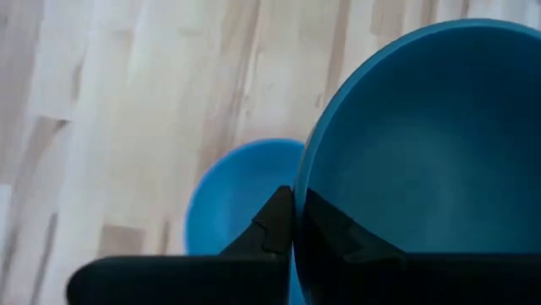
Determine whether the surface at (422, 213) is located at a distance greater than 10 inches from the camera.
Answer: no
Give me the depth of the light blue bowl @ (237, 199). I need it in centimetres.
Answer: 27.3 centimetres
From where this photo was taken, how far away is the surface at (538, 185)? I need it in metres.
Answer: 0.133 metres
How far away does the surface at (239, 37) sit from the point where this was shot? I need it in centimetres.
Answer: 31.0 centimetres
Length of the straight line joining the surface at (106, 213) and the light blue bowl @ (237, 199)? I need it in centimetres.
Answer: 14.3 centimetres
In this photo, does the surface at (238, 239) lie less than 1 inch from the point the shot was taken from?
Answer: no
